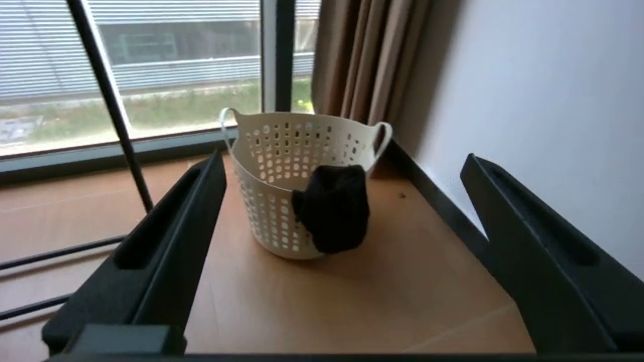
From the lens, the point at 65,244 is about 94.0 centimetres away.
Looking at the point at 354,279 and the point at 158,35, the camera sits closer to the point at 354,279.
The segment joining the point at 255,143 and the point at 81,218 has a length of 59.2 centimetres.
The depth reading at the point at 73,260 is 90.5 centimetres.
